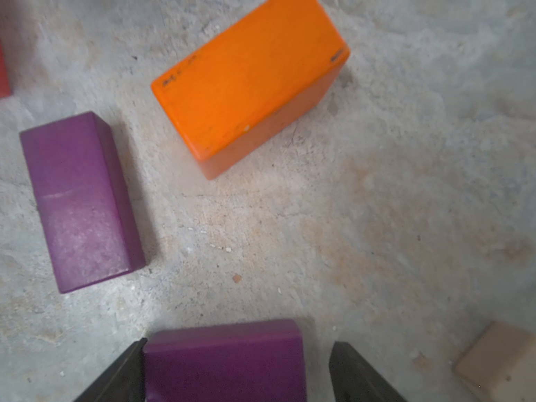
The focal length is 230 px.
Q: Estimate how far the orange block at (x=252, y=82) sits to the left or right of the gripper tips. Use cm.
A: Right 0.2 centimeters
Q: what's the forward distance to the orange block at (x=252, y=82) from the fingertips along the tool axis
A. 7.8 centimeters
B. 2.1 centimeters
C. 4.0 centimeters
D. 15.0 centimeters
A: B
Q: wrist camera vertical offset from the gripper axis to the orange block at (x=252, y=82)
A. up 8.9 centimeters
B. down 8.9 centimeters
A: A
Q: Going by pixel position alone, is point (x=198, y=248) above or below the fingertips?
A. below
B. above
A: B
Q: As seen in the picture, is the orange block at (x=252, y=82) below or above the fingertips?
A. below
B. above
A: B
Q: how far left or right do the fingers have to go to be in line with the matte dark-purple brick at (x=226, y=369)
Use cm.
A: Left 0.6 centimeters
